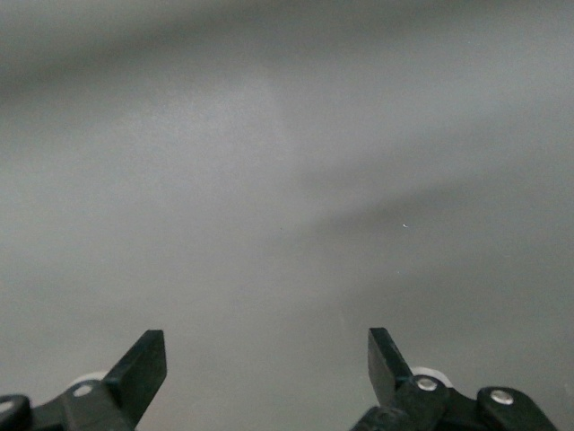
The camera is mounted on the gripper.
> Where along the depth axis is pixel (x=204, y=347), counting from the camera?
587 mm
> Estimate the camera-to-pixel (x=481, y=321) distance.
582 mm
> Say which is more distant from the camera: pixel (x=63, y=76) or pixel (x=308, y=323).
Pixel (x=308, y=323)
